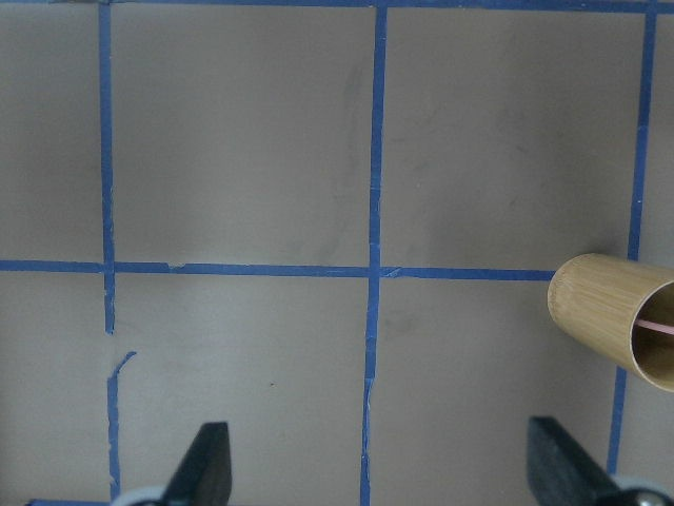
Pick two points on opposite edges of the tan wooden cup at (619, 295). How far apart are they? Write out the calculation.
Physical span ≈ 7.6 cm
Opposite edges: (607, 356), (627, 261)
Span in pixels = √((627 − 607)² + (356 − 261)²) = 97 px
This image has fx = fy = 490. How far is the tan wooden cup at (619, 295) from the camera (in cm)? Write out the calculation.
Distance from the camera = focal length × physical span / span in pixels = 490 × 7.6 / 97 = 38.4 cm
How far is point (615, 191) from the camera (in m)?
0.440
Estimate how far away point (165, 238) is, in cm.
44.6
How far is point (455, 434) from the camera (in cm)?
46.7
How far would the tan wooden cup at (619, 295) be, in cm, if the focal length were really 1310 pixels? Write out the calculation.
Distance from the camera = focal length × physical span / span in pixels = 1310 × 7.6 / 97 = 102.6 cm
